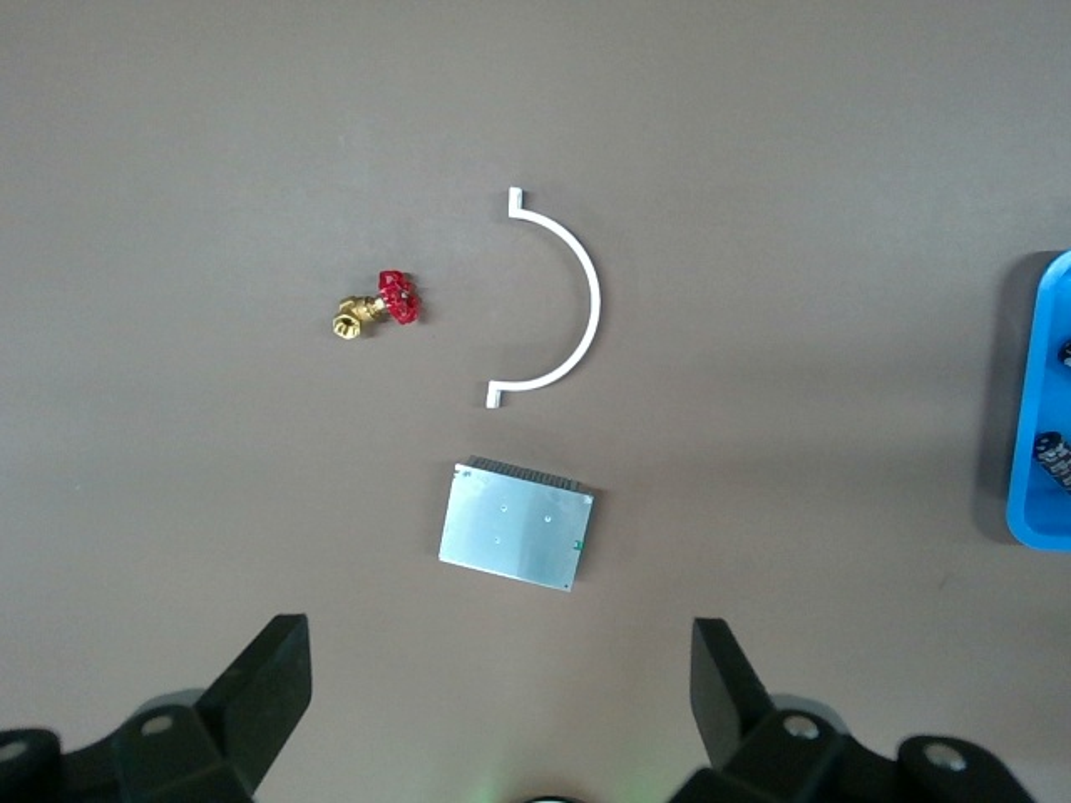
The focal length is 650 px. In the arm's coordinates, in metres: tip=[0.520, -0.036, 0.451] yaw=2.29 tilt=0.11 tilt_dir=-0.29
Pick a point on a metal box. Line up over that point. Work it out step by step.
Metal box: pixel (516, 526)
Going straight down, the gripper lands at: (577, 402)
Error right in the image ≈ -0.056 m
Error up in the image ≈ -0.111 m
Image right, in the arm's axes = (cos(yaw), sin(yaw)) = (cos(2.29), sin(2.29)) = (-0.659, 0.752)
Image up, in the arm's axes = (-sin(yaw), cos(yaw)) = (-0.752, -0.659)
Move = error right * image right + error up * image up = -0.056 * (-0.659, 0.752) + (-0.111) * (-0.752, -0.659) = (0.120, 0.031) m
New position = tip + move = (0.520, -0.036) + (0.120, 0.031) = (0.640, -0.005) m
Distance to move = sqrt(0.120^2 + 0.031^2) = 0.124 m
Lined up before moving (within 0.02 m)? 0.124 >= 0.02, so no
